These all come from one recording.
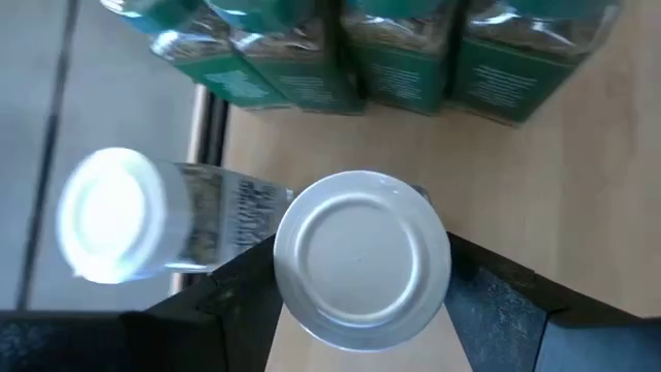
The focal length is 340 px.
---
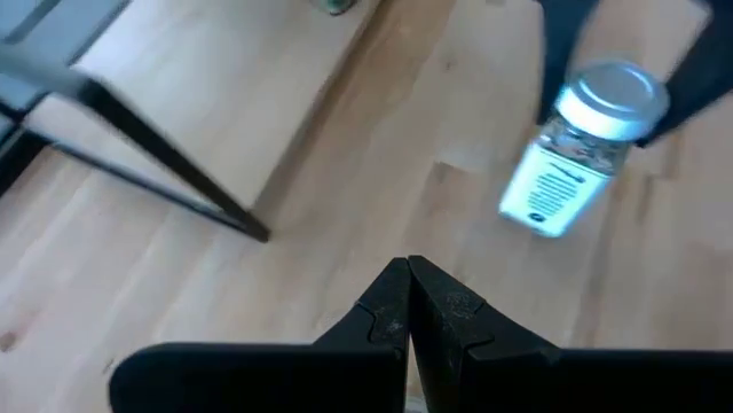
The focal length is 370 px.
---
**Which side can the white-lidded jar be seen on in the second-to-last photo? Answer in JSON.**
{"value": "left"}

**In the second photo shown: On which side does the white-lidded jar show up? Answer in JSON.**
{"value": "right"}

